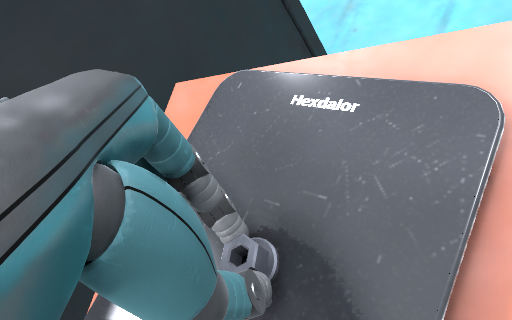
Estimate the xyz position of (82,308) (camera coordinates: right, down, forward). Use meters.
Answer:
(-0.154, 0.132, 0.362)

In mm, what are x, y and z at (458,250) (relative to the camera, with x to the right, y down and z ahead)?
(76, 34, 152)

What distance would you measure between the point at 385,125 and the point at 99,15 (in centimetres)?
27.5

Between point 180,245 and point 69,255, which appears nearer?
point 69,255

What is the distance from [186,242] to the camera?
0.097 m

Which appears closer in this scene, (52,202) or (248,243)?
(52,202)

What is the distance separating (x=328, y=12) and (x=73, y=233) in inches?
51.87

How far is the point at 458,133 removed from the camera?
0.573 ft

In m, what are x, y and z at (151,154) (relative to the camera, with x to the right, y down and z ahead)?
(-0.039, -0.002, 0.151)

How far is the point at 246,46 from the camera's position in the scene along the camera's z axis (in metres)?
0.522

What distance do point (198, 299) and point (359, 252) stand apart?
0.087 m

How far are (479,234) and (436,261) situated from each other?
0.029 metres

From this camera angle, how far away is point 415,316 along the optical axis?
0.148m

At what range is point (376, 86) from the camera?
0.208 metres

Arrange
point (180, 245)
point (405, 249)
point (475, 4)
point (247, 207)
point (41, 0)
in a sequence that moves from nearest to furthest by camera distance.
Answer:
1. point (180, 245)
2. point (405, 249)
3. point (247, 207)
4. point (41, 0)
5. point (475, 4)

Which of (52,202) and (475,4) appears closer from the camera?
(52,202)

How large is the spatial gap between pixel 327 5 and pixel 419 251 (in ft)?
4.132

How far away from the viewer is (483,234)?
0.167 meters

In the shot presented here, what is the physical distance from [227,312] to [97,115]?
69mm

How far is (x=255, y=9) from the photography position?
1.742 feet

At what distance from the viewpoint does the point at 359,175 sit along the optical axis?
0.188 meters

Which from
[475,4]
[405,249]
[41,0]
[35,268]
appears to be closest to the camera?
[35,268]

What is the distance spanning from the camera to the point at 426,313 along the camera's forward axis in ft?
0.483
